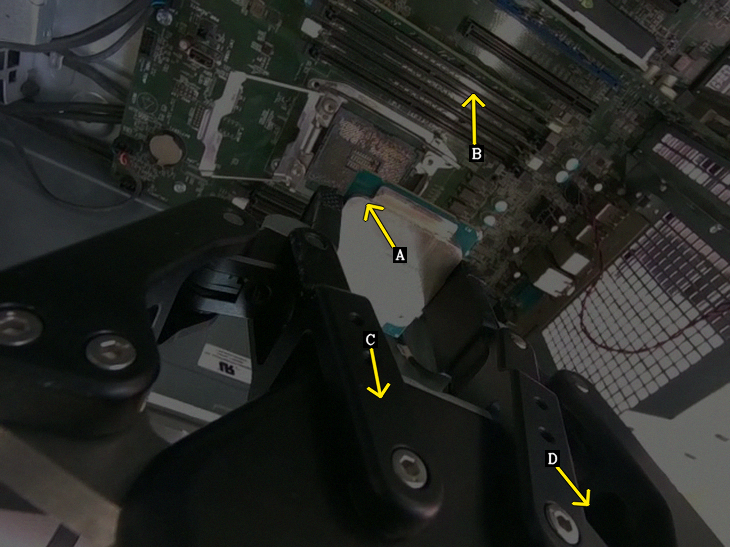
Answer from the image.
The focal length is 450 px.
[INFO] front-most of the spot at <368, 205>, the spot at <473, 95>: spot at <368, 205>
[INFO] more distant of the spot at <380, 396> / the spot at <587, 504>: spot at <587, 504>
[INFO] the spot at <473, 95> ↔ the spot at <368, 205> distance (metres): 0.163
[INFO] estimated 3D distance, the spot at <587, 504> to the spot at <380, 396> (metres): 0.060
